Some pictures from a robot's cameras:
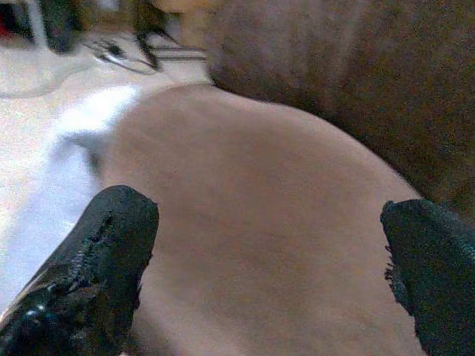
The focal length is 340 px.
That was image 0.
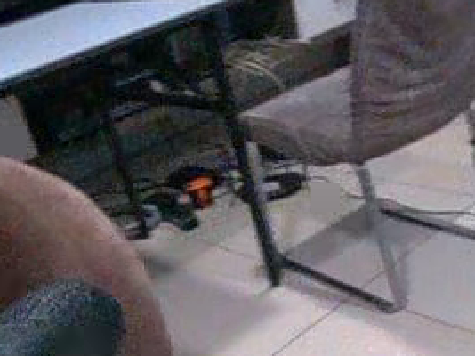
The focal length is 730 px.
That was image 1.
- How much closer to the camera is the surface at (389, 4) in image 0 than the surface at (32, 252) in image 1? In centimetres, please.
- 24.8 centimeters
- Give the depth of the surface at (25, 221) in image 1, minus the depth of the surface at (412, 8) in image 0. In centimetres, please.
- 28.8 centimeters
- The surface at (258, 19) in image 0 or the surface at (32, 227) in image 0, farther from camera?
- the surface at (258, 19) in image 0
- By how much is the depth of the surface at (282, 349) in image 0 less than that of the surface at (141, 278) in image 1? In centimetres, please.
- 55.0 centimeters
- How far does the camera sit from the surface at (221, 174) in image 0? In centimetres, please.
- roughly 48.5 centimeters
